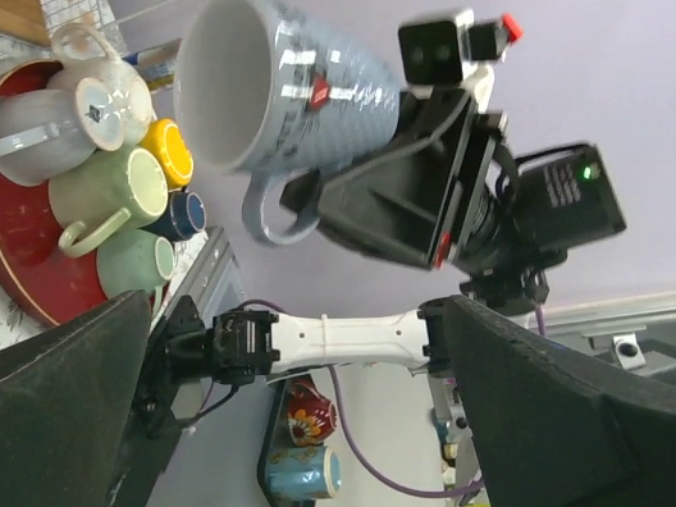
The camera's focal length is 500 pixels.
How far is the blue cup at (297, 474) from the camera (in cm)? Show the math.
Physical size ≈ 12.6 cm
Endpoints: (267, 477), (339, 471)
Size in pixels = sqrt((339 - 267)^2 + (477 - 471)^2) = 72 px
Distance = focal length * physical size / size in pixels = 500 * 12.6 / 72 = 87.5 cm
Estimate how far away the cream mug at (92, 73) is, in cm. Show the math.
Physical size ≈ 12.3 cm
Endpoints: (51, 44), (152, 116)
Size in pixels = sqrt((152 - 51)^2 + (116 - 44)^2) = 124 px
Distance = focal length * physical size / size in pixels = 500 * 12.3 / 124 = 49.6 cm
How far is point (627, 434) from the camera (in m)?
0.064
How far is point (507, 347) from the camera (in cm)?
10.1
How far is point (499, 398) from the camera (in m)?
0.106
